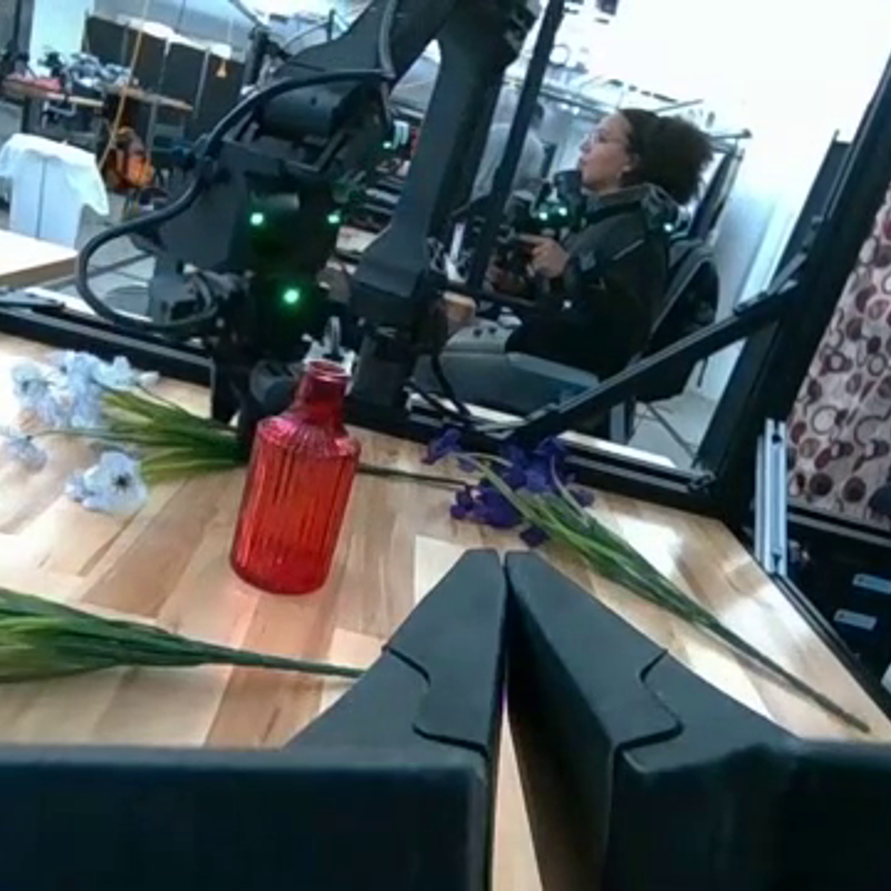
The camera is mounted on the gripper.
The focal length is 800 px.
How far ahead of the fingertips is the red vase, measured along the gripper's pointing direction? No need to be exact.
31 cm

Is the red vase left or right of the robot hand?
left

